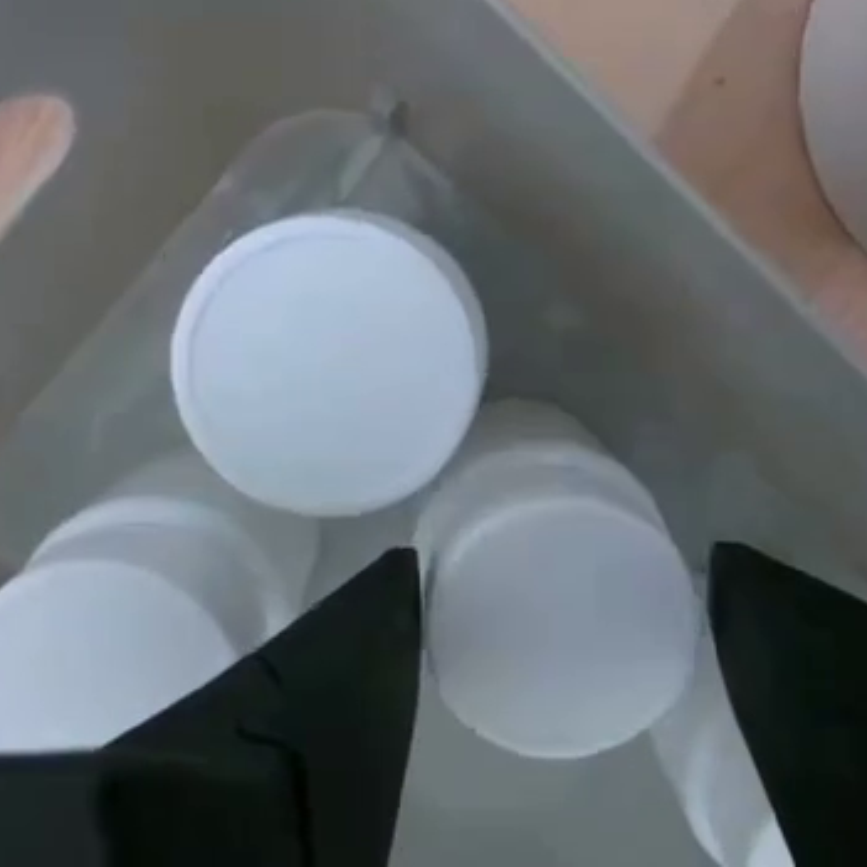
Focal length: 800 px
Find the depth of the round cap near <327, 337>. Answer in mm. 92 mm
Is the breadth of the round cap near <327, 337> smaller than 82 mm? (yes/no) Yes
